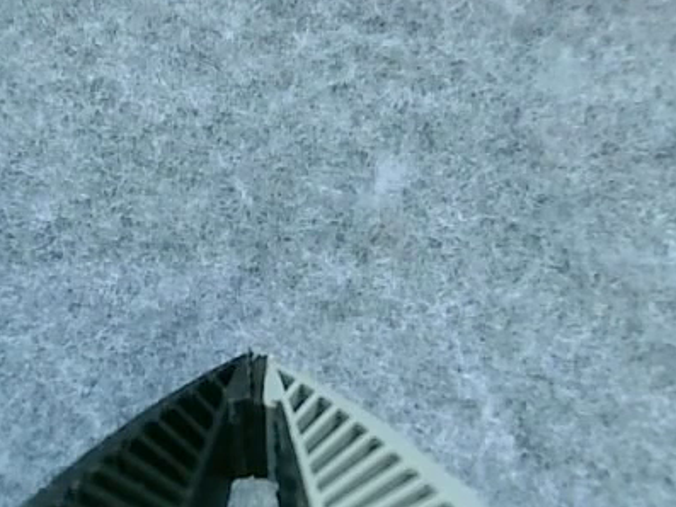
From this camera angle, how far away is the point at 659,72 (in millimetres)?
134

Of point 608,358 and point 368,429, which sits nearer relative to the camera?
point 368,429

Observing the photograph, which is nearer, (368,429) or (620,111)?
(368,429)

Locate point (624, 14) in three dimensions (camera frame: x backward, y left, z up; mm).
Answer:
(-134, -48, 40)

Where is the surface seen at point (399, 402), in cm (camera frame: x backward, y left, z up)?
(-12.8, -1.0, -2.4)

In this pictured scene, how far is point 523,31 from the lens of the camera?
13.3cm

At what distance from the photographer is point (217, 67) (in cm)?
13.1

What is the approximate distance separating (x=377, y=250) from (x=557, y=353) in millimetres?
34

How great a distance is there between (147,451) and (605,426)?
0.074 m

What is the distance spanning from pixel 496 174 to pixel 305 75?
0.036m

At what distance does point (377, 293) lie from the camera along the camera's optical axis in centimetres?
12.9

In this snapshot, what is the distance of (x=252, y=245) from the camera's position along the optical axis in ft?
0.423

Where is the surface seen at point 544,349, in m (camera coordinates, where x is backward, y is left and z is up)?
(-0.129, -0.033, -0.016)

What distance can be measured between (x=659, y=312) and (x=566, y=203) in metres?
0.023

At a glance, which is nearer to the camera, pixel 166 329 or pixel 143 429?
pixel 143 429

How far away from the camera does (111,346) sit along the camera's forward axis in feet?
0.418

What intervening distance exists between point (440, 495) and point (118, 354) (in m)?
0.061

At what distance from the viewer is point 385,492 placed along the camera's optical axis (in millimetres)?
95

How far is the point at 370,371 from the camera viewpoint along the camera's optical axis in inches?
5.03

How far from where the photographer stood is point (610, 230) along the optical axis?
0.131 meters

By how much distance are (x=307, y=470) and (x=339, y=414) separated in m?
0.011
